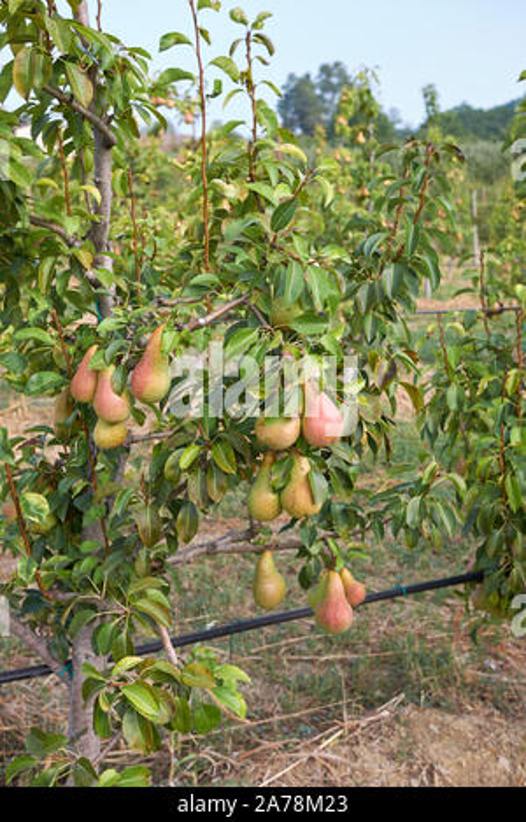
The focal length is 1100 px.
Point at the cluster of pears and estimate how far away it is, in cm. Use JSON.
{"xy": [283, 440], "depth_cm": 142.0}
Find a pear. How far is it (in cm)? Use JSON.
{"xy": [151, 372], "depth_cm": 147.5}
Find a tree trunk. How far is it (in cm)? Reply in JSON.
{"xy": [78, 703], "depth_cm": 181.5}
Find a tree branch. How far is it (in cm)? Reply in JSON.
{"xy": [230, 547], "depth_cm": 187.4}
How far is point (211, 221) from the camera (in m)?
1.700
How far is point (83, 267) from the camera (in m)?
1.630
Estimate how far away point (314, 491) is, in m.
1.478
